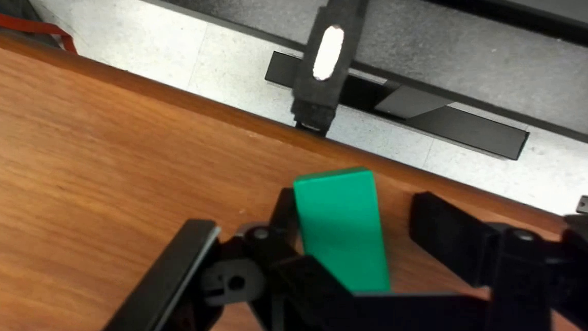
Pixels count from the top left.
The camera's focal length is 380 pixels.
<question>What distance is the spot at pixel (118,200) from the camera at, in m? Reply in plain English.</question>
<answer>Maybe 0.178 m.</answer>
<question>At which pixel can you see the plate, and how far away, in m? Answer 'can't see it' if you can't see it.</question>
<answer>can't see it</answer>
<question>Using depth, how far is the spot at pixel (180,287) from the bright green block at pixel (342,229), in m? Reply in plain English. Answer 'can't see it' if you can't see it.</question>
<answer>That's roughly 0.062 m.</answer>
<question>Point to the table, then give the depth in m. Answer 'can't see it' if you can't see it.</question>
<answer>(122,180), 0.177 m</answer>
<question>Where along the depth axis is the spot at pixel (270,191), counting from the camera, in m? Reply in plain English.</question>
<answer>It's about 0.170 m away.</answer>
